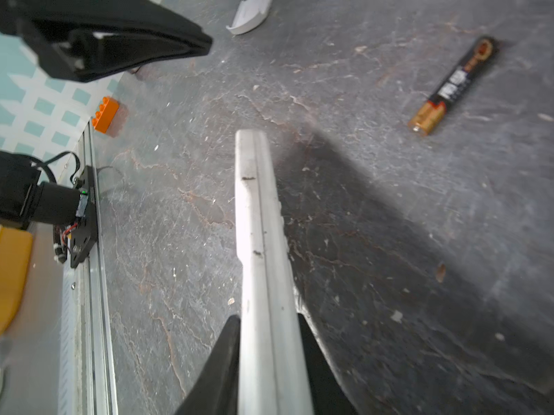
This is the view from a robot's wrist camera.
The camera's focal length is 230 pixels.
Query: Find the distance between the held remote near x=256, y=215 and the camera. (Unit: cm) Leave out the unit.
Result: 9.7
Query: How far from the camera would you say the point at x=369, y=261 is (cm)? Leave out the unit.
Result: 11.6
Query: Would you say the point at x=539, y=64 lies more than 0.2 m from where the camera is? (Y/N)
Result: N
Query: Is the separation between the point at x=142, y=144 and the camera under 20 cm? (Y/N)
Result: N
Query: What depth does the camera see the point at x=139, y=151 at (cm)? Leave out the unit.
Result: 32.0
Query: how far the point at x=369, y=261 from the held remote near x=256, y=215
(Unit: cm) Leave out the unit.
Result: 6.1
